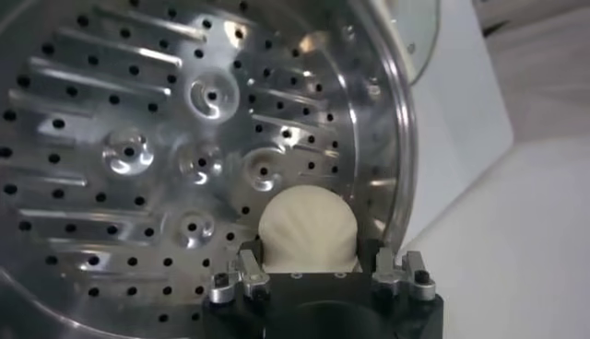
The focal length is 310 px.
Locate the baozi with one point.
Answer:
(306, 230)

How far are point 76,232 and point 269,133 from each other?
0.16m

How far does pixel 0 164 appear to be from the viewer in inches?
7.42

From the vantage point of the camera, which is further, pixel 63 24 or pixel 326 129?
pixel 326 129

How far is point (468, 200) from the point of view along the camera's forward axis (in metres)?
0.53

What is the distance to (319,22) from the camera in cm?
24.0

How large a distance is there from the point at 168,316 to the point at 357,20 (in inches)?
10.25

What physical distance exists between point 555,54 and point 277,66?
1.01 m

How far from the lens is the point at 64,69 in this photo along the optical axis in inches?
7.76

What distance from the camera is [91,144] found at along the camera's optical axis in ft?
0.68

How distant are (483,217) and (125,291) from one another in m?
0.49

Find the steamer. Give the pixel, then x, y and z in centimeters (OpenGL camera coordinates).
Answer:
(139,139), at (-11.4, 2.4, -21.9)

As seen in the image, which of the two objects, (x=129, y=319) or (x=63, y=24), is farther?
(x=129, y=319)

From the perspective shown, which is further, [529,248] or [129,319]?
[529,248]

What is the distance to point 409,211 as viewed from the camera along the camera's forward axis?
0.797ft

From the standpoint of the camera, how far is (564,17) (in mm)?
1079

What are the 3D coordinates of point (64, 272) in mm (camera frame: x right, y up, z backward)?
(-162, -69, -210)

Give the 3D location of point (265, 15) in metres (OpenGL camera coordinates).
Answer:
(-0.026, 0.124, -0.240)

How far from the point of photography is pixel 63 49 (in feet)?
0.64
